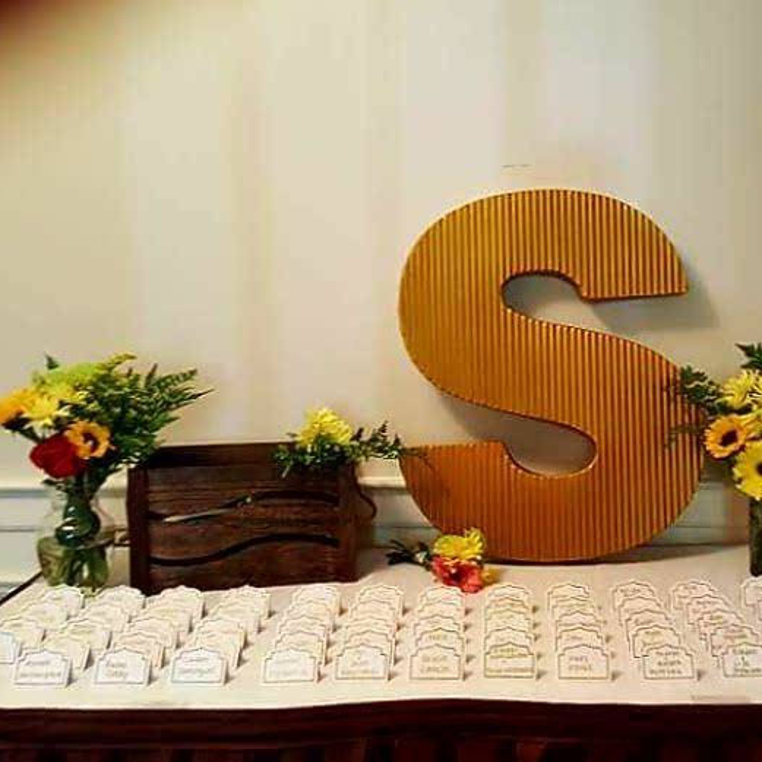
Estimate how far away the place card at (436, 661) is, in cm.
109.5
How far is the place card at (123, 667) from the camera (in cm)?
109.6
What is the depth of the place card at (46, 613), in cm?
124.8
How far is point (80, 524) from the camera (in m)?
1.39
